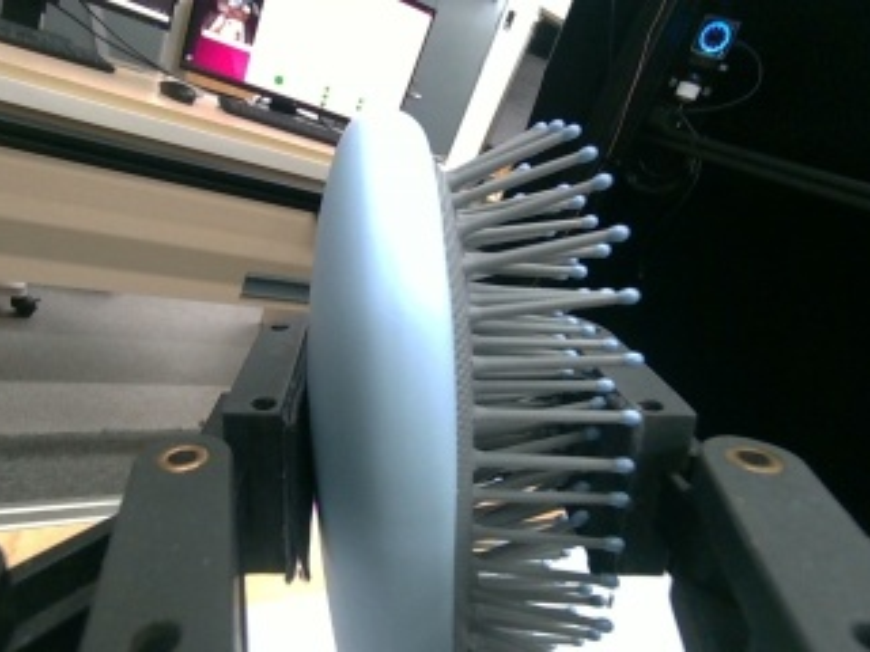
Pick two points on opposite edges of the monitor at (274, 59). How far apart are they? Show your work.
Actual span ≈ 64.9 cm
Edges: (180, 59), (417, 59)
Apparent span = 417 - 180 = 237 px
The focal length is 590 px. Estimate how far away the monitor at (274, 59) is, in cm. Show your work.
Depth = focal length · actual span / apparent span = 590 · 64.9 / 237 = 161.6 cm
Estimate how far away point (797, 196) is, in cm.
109.7
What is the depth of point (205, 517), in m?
0.061
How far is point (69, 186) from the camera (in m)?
1.151
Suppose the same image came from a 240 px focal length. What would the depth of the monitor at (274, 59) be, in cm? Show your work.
Depth = focal length · actual span / apparent span = 240 · 64.9 / 237 = 65.7 cm
